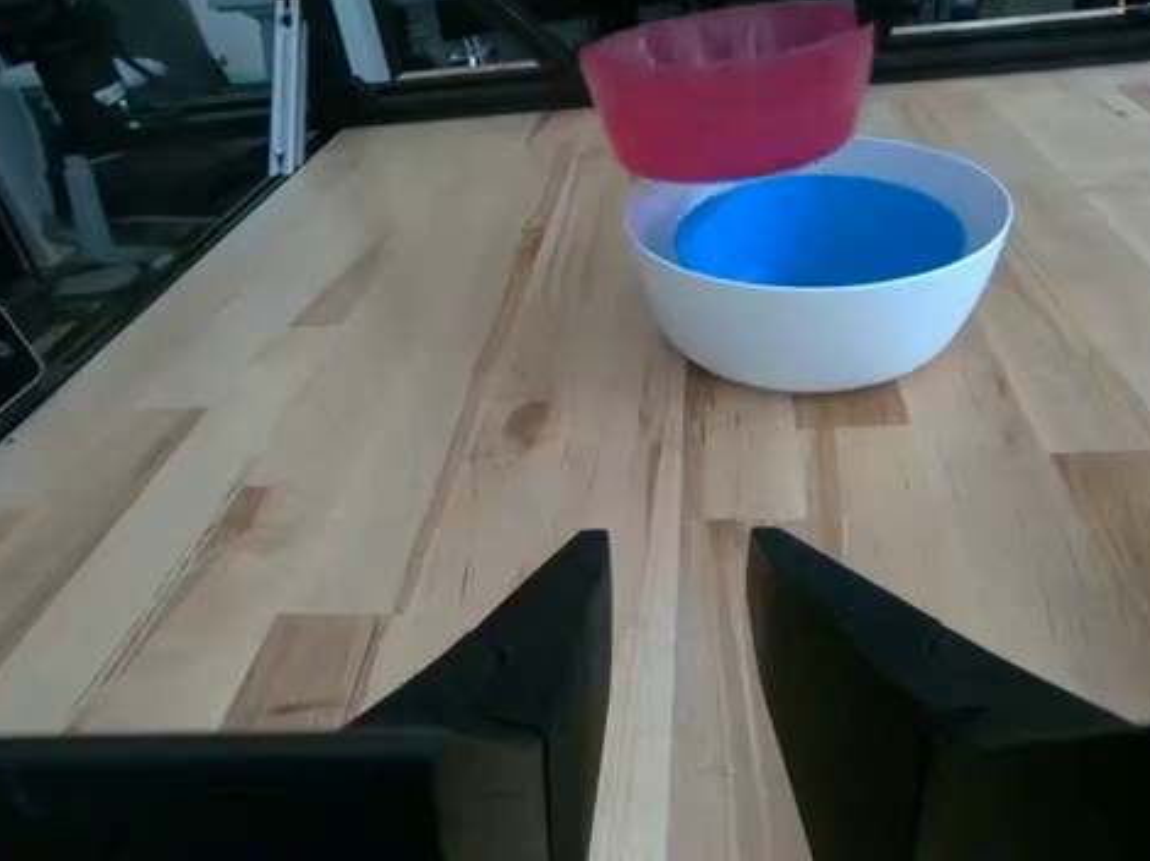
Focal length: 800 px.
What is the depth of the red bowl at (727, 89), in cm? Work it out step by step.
Physical size ≈ 10.3 cm
Edges: (603, 117), (870, 69)
Size in the image = √((870 − 603)² + (117 − 69)²) = 271 px
Depth = focal length × physical size / size in the image = 800 × 10.3 / 271 = 30.4 cm
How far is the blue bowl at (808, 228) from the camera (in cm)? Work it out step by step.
Physical size ≈ 12.6 cm
Edges: (678, 231), (965, 231)
Size in the image = 965 − 678 = 287 px
Depth = focal length × physical size / size in the image = 800 × 12.6 / 287 = 35.1 cm
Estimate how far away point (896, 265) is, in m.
0.362
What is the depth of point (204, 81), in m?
0.765
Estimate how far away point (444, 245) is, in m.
0.490
